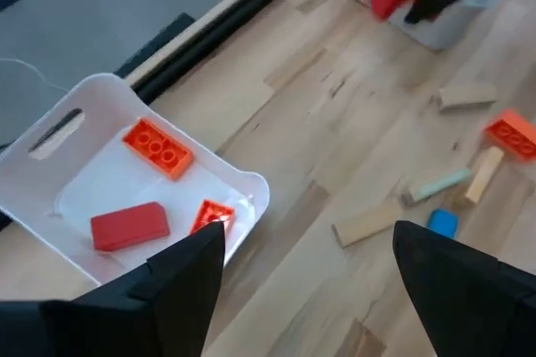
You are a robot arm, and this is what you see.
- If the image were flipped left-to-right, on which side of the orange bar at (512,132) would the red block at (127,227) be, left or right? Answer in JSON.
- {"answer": "right"}
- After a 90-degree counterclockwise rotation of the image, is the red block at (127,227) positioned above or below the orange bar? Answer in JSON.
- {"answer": "below"}
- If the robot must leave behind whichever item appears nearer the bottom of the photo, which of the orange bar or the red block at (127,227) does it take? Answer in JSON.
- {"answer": "the orange bar"}
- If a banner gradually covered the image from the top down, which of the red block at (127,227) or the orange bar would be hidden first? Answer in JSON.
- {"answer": "the orange bar"}
